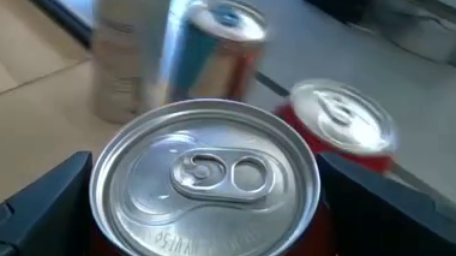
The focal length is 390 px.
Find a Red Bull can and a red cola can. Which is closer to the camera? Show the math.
Red Bull can: at (223, 24), depth ≈ 23.1 cm
Red cola can: at (343, 124), depth ≈ 19.7 cm
Comparison: 19.7 < 23.1
Answer: red cola can
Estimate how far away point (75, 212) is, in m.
0.08
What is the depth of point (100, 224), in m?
0.08
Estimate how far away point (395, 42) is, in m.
2.58
